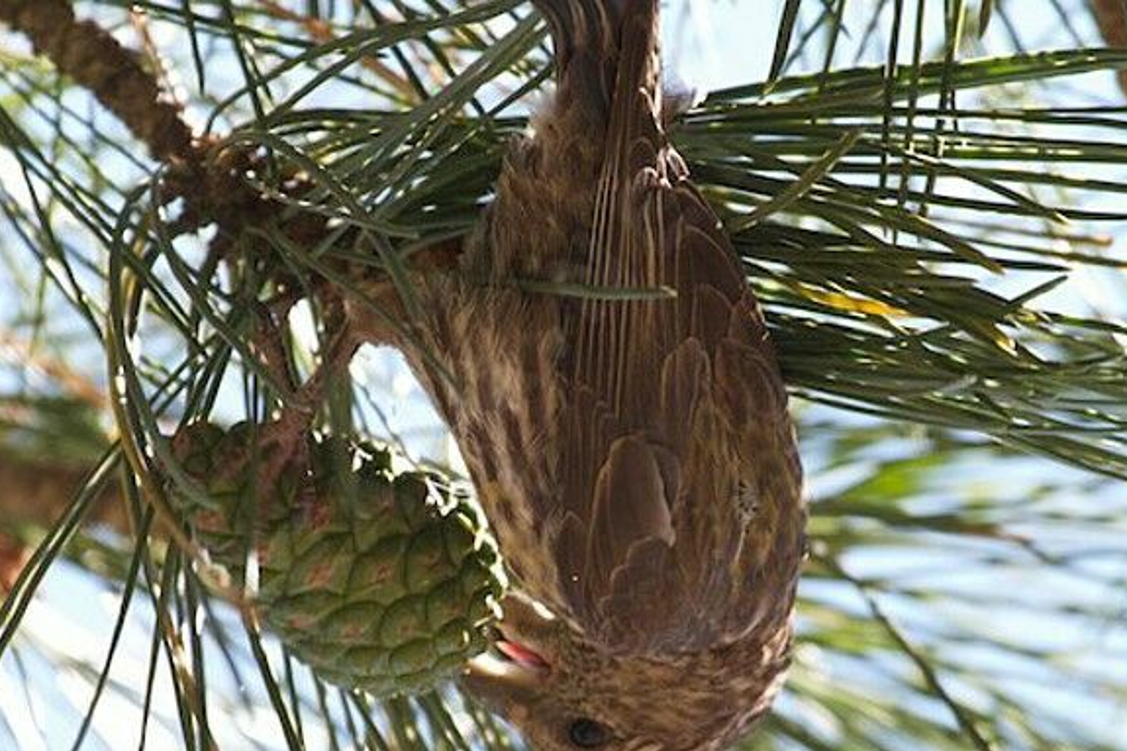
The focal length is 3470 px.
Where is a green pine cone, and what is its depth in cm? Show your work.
Location: (345, 557)
Edges: (173, 444), (483, 644)
Size in pixels = √((483 - 173)² + (644 - 444)²) = 369 px
Actual size ≈ 4.7 cm
Depth = focal length × actual size / size in pixels = 3470 × 4.7 / 369 = 44.2 cm
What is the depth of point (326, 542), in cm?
44.1
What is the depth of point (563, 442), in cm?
43.7
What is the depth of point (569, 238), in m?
0.439
